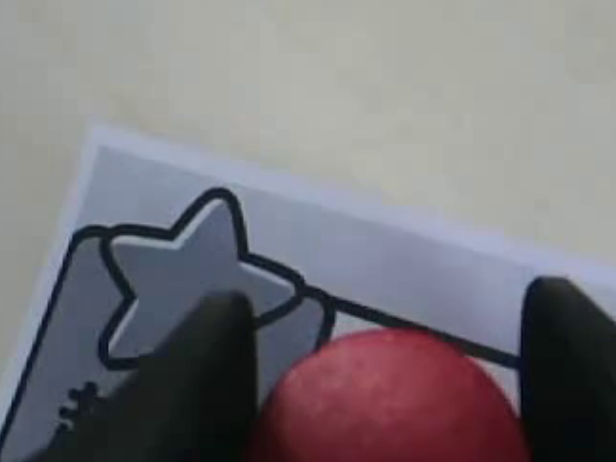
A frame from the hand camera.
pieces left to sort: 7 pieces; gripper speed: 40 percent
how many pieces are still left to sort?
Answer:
there are 7 pieces left to sort.
Is the spot at pixel (307, 236) nearer to the camera than the spot at pixel (215, 459), or the other way round?
Answer:
The spot at pixel (215, 459)
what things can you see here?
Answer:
there's a printed card with black outlines, a rounded red object, two dark gripper fingers and a pale surface.
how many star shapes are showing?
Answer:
there's one star shape showing.
What's the depth of the spot at pixel (567, 383) in this frame?
Answer:
3.8 in
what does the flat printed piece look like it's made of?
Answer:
it looks like paper or thin card.
Where along the depth axis is the star square at (170, 289), counting from the camera?
Answer:
7.2 in
